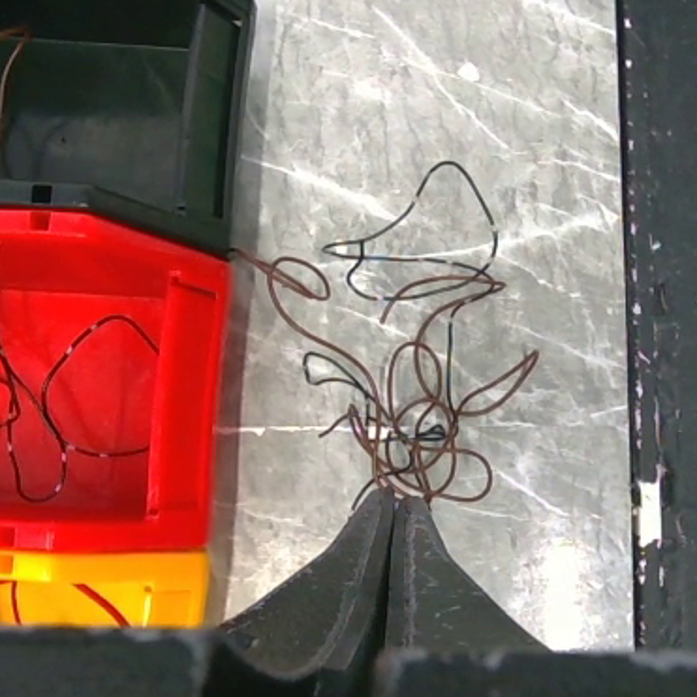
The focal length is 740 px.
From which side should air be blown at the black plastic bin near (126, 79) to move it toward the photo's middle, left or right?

left

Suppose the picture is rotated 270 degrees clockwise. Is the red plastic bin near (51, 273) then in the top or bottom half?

bottom

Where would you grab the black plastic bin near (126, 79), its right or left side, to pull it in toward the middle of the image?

right

